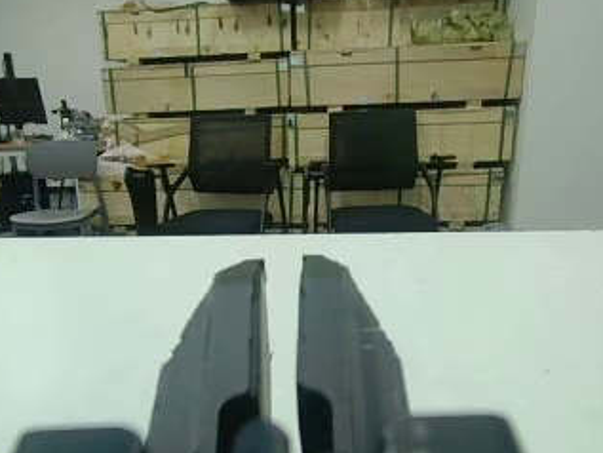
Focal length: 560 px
range offset the surface at <194, 19> behind the surface at <124, 252> = 7.9 feet.
closer to viewer the surface at <246, 71> vs the surface at <499, 235> = The surface at <499, 235>.
sensor-to-surface at <427, 115> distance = 9.3 feet.
